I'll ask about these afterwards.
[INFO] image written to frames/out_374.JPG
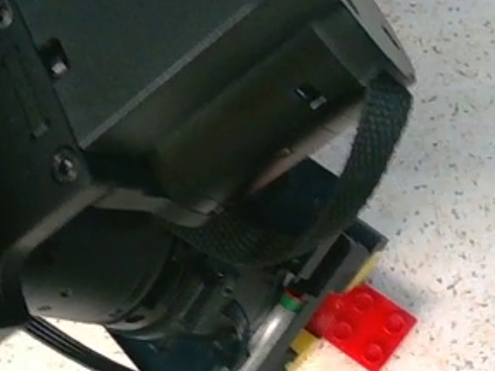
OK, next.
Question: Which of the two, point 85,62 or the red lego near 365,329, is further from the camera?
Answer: red lego near 365,329

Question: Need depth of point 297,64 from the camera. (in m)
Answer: 0.129

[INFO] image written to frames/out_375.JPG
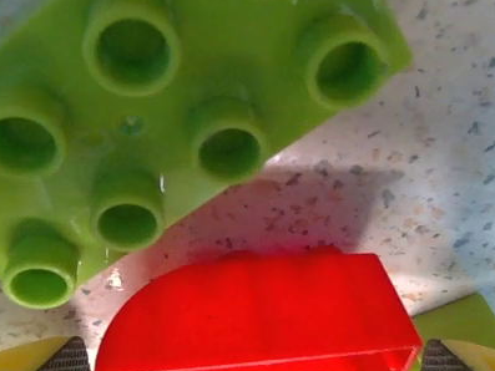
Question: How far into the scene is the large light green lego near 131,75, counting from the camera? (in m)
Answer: 0.051

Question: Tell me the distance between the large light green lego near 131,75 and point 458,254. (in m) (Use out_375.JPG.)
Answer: 0.078

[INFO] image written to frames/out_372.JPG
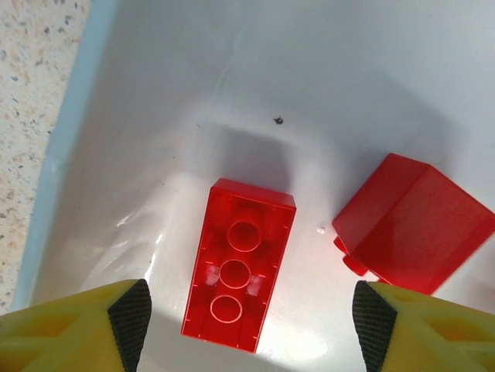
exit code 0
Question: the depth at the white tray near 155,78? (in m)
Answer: 0.126

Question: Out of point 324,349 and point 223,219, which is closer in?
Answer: point 223,219

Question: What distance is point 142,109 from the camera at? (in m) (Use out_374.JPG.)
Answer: 0.121

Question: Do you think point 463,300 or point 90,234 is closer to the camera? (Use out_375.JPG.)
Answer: point 90,234

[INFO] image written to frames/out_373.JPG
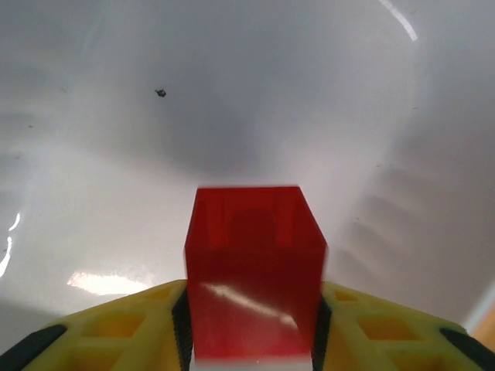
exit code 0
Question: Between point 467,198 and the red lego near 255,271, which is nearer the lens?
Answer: red lego near 255,271

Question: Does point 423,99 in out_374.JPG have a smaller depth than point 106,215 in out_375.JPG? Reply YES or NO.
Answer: NO

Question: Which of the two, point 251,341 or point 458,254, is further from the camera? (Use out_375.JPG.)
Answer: point 458,254

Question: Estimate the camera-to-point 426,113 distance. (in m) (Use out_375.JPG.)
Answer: 0.075

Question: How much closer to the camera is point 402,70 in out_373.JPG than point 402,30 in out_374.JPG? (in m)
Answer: 0.248

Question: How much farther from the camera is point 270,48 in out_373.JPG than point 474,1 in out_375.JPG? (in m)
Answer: 0.050

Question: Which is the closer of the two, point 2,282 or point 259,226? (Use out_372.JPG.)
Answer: point 259,226

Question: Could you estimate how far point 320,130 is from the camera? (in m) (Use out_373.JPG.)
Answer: 0.131

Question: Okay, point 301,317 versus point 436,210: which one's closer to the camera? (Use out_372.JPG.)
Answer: point 436,210

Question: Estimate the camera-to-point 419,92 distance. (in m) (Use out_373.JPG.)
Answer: 0.126

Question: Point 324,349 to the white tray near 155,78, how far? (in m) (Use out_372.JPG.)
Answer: 0.146

